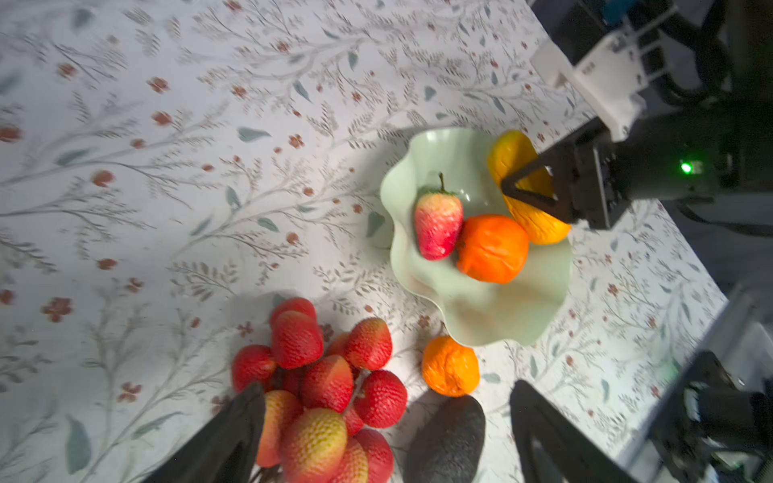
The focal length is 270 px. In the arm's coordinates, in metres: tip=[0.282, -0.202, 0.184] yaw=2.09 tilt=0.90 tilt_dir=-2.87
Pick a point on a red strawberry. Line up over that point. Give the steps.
Red strawberry: at (382, 398)
Spot straight below the gripper: (339, 381)
Error right in the image ≈ 0.031 m
Error up in the image ≈ -0.011 m
Image right, in the arm's axes = (cos(yaw), sin(yaw)) = (cos(2.09), sin(2.09)) = (-0.496, 0.868)
Image up, in the arm's axes = (-sin(yaw), cos(yaw)) = (-0.868, -0.496)
Move = error right × image right + error up × image up = 0.031 × (-0.496, 0.868) + (-0.011) × (-0.868, -0.496) = (-0.006, 0.032) m
New position = tip + move = (0.282, -0.202) + (-0.006, 0.032) = (0.276, -0.170) m
Distance to move = √((-0.006)² + 0.032²) = 0.033 m
Lined up before the move (within 0.02 m)? 0.033 ≥ 0.02, so no
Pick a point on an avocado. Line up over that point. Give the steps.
Avocado: at (447, 445)
Spot straight below the gripper: (339, 381)
Error right in the image ≈ 0.092 m
Error up in the image ≈ -0.047 m
Image right, in the arm's axes = (cos(yaw), sin(yaw)) = (cos(2.09), sin(2.09)) = (-0.496, 0.868)
Image up, in the arm's axes = (-sin(yaw), cos(yaw)) = (-0.868, -0.496)
Move = error right × image right + error up × image up = 0.092 × (-0.496, 0.868) + (-0.047) × (-0.868, -0.496) = (-0.005, 0.103) m
New position = tip + move = (0.282, -0.202) + (-0.005, 0.103) = (0.277, -0.099) m
Distance to move = √((-0.005)² + 0.103²) = 0.103 m
Lined up before the move (within 0.02 m)? 0.103 ≥ 0.02, so no
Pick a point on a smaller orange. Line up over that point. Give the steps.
Smaller orange: at (449, 363)
Spot straight below the gripper: (339, 381)
Error right in the image ≈ 0.099 m
Error up in the image ≈ 0.009 m
Image right, in the arm's axes = (cos(yaw), sin(yaw)) = (cos(2.09), sin(2.09)) = (-0.496, 0.868)
Image up, in the arm's axes = (-sin(yaw), cos(yaw)) = (-0.868, -0.496)
Move = error right × image right + error up × image up = 0.099 × (-0.496, 0.868) + 0.009 × (-0.868, -0.496) = (-0.057, 0.081) m
New position = tip + move = (0.282, -0.202) + (-0.057, 0.081) = (0.225, -0.121) m
Distance to move = √((-0.057)² + 0.081²) = 0.099 m
Lined up before the move (within 0.02 m)? 0.099 ≥ 0.02, so no
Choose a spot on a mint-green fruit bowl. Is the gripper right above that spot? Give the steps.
Mint-green fruit bowl: at (489, 312)
Spot straight below the gripper: (339, 381)
Error right in the image ≈ 0.162 m
Error up in the image ≈ 0.055 m
Image right, in the arm's axes = (cos(yaw), sin(yaw)) = (cos(2.09), sin(2.09)) = (-0.496, 0.868)
Image up, in the arm's axes = (-sin(yaw), cos(yaw)) = (-0.868, -0.496)
Move = error right × image right + error up × image up = 0.162 × (-0.496, 0.868) + 0.055 × (-0.868, -0.496) = (-0.128, 0.113) m
New position = tip + move = (0.282, -0.202) + (-0.128, 0.113) = (0.154, -0.089) m
Distance to move = √((-0.128)² + 0.113²) = 0.171 m
Lined up (within 0.02 m)? 0.171 ≥ 0.02, so no
